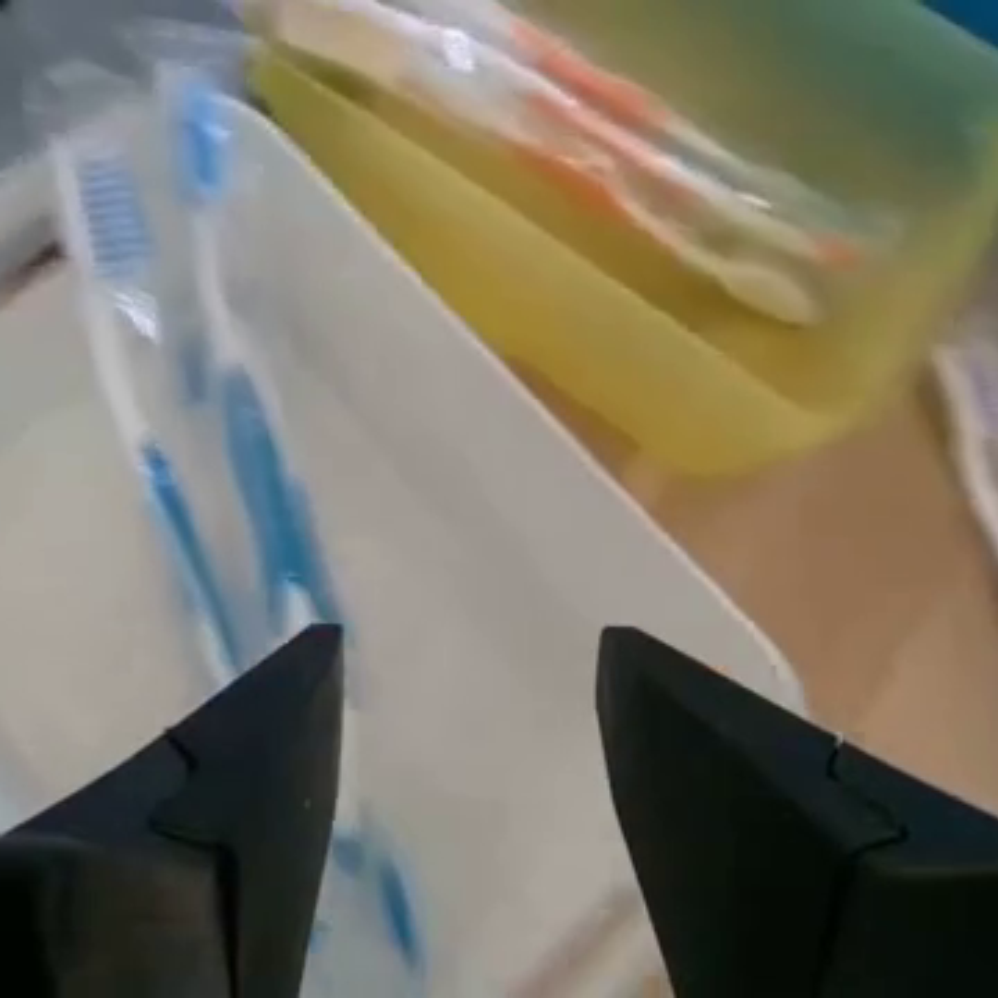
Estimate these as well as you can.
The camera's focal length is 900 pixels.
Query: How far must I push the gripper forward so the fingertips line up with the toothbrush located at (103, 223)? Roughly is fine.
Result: 4 inches.
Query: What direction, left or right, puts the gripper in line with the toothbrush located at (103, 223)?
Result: Left, no doubt.
